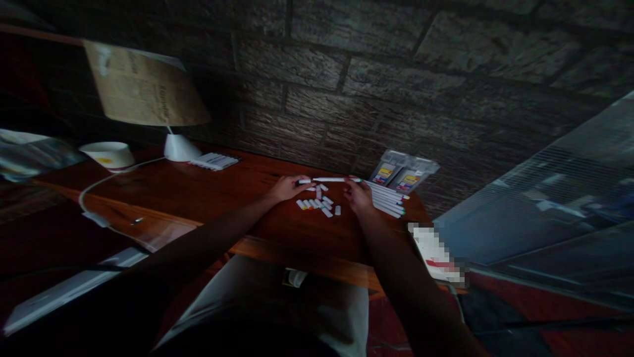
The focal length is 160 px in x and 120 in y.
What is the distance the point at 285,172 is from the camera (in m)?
0.557

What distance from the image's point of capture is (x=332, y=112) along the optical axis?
0.488m

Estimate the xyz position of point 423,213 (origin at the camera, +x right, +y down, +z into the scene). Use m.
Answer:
(0.326, 0.139, 0.498)

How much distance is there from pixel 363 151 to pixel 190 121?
50.7cm

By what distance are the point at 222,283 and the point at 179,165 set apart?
442 mm

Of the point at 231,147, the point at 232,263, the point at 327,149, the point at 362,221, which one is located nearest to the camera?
the point at 362,221

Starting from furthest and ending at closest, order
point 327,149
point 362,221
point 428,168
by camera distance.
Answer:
point 327,149, point 428,168, point 362,221

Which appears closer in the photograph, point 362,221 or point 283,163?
point 362,221

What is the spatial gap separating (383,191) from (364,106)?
35.2 centimetres

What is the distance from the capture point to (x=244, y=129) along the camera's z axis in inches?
23.35

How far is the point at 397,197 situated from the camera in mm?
514

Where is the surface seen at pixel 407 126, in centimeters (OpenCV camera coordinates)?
(26.0, -21.3, 47.2)

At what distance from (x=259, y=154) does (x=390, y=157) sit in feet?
1.664

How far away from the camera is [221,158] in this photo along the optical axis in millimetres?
535

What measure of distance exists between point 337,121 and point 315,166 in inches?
9.44

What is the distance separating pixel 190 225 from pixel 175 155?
0.354 metres

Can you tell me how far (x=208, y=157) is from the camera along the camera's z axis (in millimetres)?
528

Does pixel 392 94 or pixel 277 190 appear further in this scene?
pixel 392 94

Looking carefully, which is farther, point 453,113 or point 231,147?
point 231,147

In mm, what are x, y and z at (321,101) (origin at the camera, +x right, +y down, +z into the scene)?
(4, -313, 472)

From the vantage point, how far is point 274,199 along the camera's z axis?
0.373 metres

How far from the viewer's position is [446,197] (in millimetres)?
618

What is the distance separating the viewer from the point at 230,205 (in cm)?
36.6
